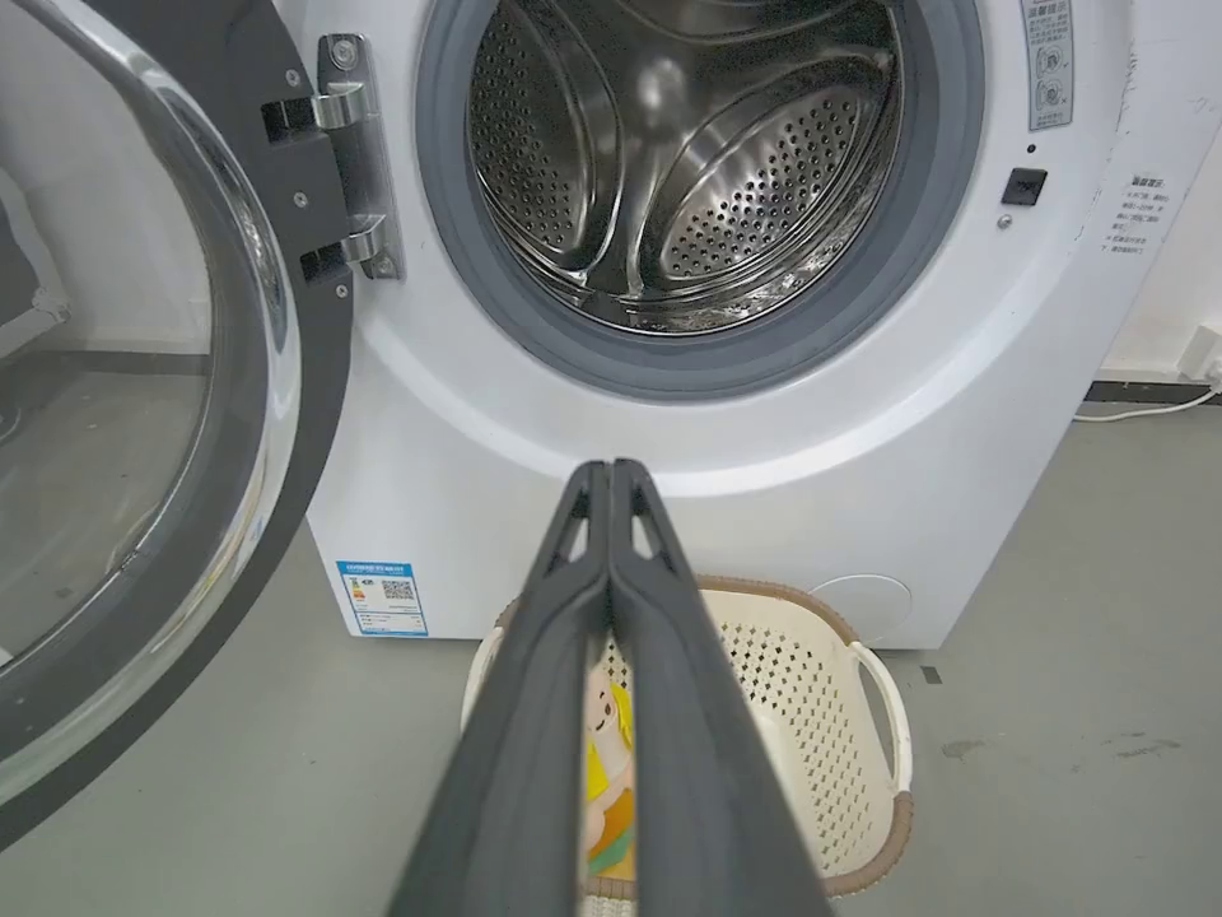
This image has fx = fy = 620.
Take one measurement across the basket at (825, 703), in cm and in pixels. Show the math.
Physical span ≈ 21.9 cm
Edges: (776, 584), (892, 865)
Apparent span = √((892 − 776)² + (865 − 584)²) = 304 px
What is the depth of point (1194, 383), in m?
1.028
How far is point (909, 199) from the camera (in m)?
0.390
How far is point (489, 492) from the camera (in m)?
0.504
